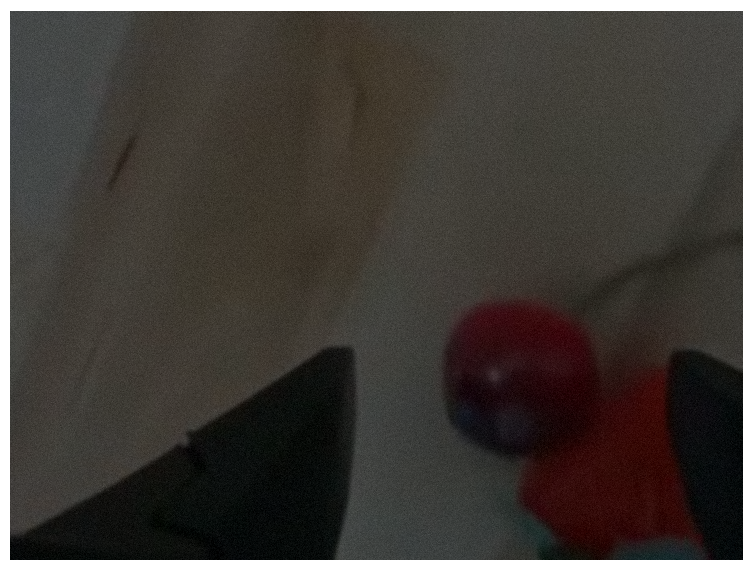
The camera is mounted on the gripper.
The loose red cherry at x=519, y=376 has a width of 2.4 centimetres.
